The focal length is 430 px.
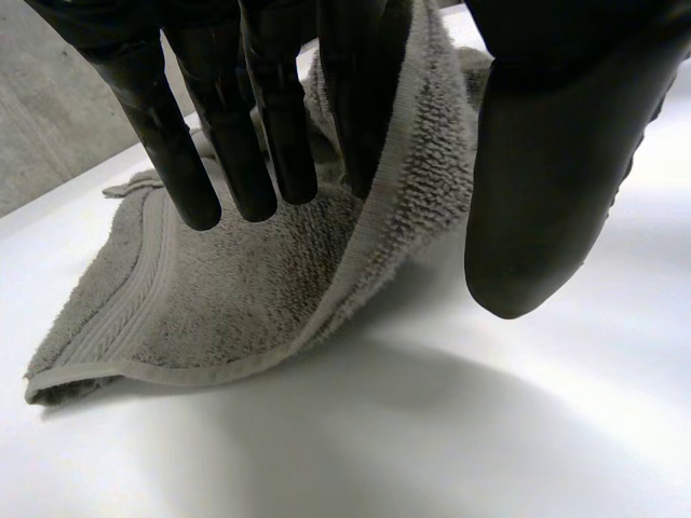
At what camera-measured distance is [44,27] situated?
595mm

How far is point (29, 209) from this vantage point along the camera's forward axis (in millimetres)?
581

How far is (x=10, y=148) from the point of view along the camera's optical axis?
1.935 feet

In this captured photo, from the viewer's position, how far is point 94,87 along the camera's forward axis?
0.651m

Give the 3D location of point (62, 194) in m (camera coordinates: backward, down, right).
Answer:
(-0.591, -0.096, -0.400)

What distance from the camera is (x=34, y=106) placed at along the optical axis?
0.601 m

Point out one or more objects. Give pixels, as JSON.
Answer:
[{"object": "hem", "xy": [374, 237]}]

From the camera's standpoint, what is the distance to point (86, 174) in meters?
0.643

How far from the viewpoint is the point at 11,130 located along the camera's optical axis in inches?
23.12

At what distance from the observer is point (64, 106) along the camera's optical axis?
627 millimetres
